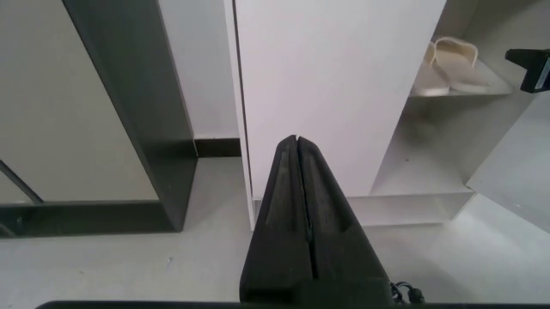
### Which is nearer to us in this shot, the spot at (275, 16) or the spot at (544, 175)?
Options: the spot at (275, 16) | the spot at (544, 175)
the spot at (275, 16)

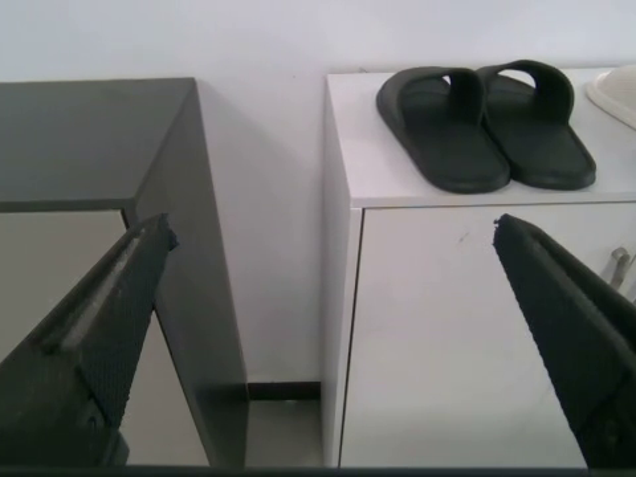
### Which is nearer to us in this shot, the spot at (5, 135) or the spot at (224, 269)?
Options: the spot at (5, 135) | the spot at (224, 269)
the spot at (5, 135)

